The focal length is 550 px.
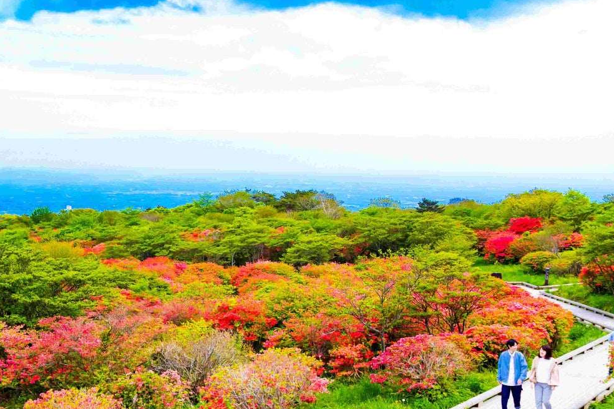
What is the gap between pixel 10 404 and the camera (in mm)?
11418

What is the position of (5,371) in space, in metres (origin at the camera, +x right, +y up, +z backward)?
(-6.91, -3.86, -11.34)

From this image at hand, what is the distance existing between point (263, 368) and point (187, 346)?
368 centimetres

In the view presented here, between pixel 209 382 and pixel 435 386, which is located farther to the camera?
pixel 435 386

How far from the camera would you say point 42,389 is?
463 inches

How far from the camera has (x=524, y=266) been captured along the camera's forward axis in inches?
1575

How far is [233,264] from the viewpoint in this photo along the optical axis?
109ft

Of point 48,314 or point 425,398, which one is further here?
point 48,314

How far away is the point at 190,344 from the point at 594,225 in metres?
22.9

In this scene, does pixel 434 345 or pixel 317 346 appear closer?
pixel 434 345

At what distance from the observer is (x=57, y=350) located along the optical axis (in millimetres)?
11149

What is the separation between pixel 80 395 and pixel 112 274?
31.6 ft

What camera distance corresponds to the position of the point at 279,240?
1361 inches

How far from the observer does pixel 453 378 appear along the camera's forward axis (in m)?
13.2

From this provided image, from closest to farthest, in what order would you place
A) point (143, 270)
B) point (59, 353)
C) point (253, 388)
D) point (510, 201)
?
point (253, 388)
point (59, 353)
point (143, 270)
point (510, 201)

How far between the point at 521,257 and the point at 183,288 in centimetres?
2874

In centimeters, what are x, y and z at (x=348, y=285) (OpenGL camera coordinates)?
(112, -243, -1643)

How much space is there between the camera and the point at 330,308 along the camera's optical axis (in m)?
15.2

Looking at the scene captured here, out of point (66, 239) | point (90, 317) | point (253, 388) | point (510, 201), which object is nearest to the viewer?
point (253, 388)

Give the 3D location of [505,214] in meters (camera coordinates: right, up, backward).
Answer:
(16.59, -1.26, -51.95)

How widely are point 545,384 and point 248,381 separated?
17.4ft

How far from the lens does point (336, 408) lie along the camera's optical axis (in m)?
11.1

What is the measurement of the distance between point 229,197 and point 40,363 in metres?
62.6
